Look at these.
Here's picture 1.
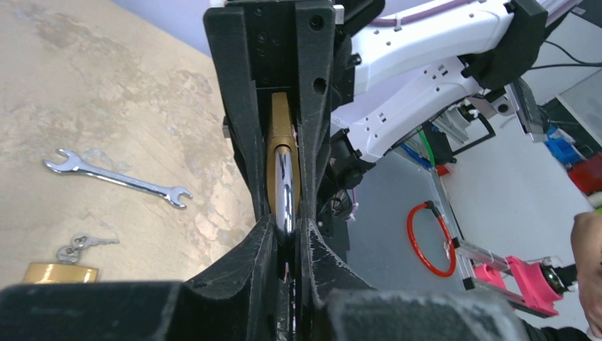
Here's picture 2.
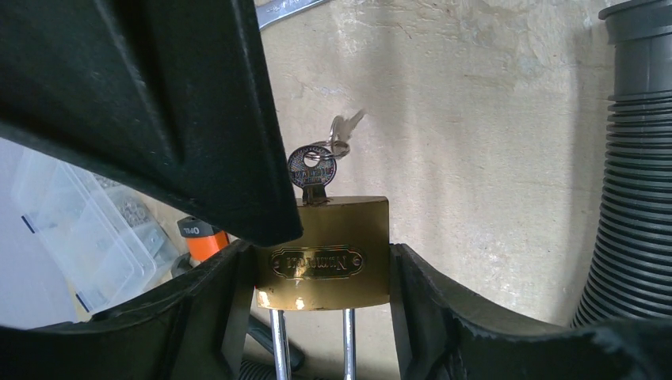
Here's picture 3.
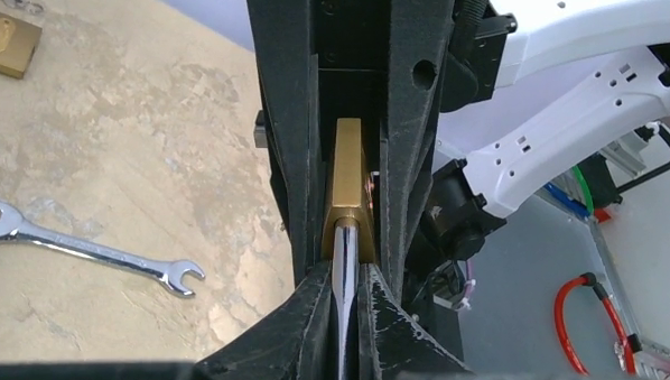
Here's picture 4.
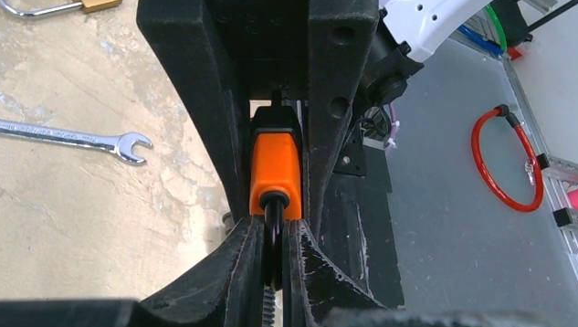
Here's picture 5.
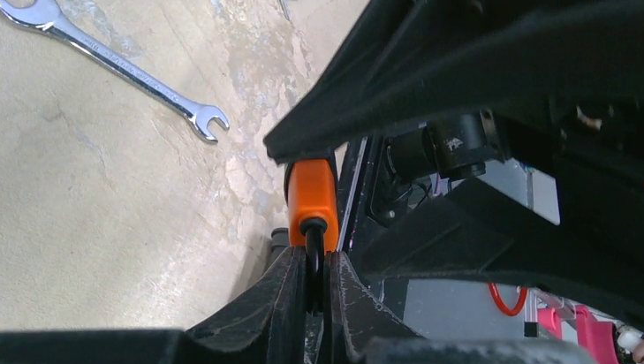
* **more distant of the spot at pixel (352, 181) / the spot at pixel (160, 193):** The spot at pixel (352, 181)
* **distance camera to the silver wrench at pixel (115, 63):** 292 mm
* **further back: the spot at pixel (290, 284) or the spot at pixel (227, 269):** The spot at pixel (227, 269)
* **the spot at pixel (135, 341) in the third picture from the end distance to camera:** 375 mm
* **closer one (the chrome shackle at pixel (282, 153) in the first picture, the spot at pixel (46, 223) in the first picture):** The chrome shackle at pixel (282, 153) in the first picture
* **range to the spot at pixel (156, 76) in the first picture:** 540 mm
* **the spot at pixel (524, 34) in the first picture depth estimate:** 330 mm
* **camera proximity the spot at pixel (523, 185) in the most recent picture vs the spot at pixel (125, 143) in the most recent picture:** The spot at pixel (125, 143) in the most recent picture
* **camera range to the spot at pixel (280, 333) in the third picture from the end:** 87 mm
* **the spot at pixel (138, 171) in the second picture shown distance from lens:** 76 mm
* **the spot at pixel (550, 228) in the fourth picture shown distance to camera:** 677 mm
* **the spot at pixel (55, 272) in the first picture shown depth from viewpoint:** 297 mm
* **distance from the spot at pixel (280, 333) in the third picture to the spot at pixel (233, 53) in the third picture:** 618 mm
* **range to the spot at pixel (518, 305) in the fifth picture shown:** 712 mm
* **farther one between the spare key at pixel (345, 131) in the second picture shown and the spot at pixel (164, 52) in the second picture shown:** The spare key at pixel (345, 131) in the second picture shown
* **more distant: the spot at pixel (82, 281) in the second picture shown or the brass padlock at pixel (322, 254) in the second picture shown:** The spot at pixel (82, 281) in the second picture shown
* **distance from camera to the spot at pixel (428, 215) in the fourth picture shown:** 539 mm
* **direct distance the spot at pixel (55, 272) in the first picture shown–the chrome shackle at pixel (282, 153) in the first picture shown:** 292 mm
